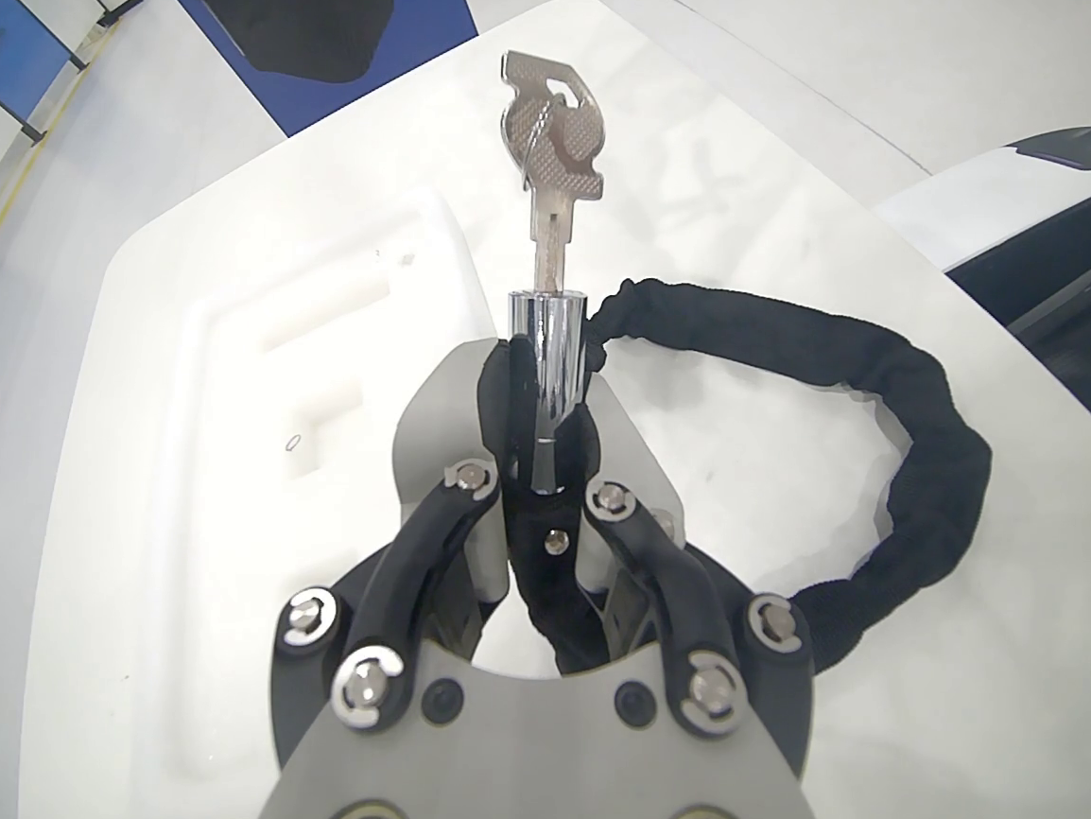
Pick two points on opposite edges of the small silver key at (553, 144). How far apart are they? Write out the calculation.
Real span: about 5.0 cm
Edge pixels: (553, 61), (553, 291)
Span in pixels = 291 - 61 = 230 px
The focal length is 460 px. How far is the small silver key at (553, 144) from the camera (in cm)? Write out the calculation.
Depth = focal length * real span / span in pixels = 460 * 5.0 / 230 = 10.0 cm
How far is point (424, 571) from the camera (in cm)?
7.3
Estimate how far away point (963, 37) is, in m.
1.102
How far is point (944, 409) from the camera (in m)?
0.166
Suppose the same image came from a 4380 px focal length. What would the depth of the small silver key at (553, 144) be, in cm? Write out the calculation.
Depth = focal length * real span / span in pixels = 4380 * 5.0 / 230 = 95.2 cm
